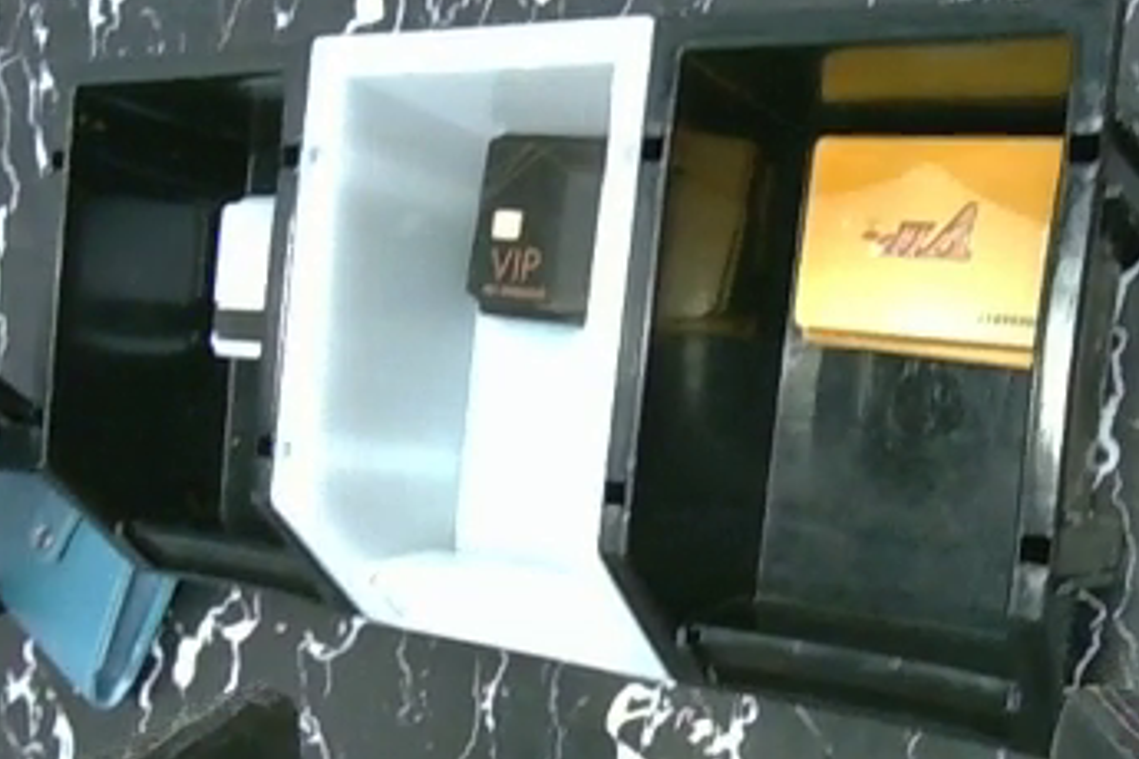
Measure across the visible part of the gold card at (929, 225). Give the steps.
Real size ≈ 6.0 cm
Endpoints: (914, 355), (940, 139)
Size in the image = √((940 − 914)² + (355 − 139)²) = 218 px
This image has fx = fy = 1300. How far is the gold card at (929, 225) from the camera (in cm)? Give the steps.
Depth = focal length × real size ÷ size in the image = 1300 × 6.0 ÷ 218 = 35.8 cm
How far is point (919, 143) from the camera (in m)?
0.362
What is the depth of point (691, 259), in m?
0.348
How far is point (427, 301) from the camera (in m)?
0.432
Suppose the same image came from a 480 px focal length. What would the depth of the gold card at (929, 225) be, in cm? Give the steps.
Depth = focal length × real size ÷ size in the image = 480 × 6.0 ÷ 218 = 13.2 cm
